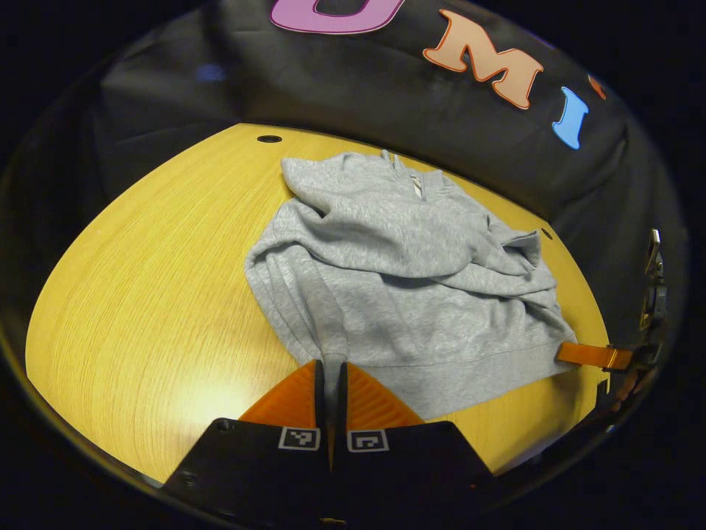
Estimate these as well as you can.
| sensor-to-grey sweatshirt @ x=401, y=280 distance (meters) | 0.21 |
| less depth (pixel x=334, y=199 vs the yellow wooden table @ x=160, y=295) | yellow wooden table @ x=160, y=295 |
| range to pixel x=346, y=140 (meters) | 0.49 |
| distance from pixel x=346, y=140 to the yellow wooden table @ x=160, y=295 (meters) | 0.52 |
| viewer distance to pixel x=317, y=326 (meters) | 0.15 |
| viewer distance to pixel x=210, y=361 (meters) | 0.13 |
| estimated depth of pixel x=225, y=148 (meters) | 0.33 |
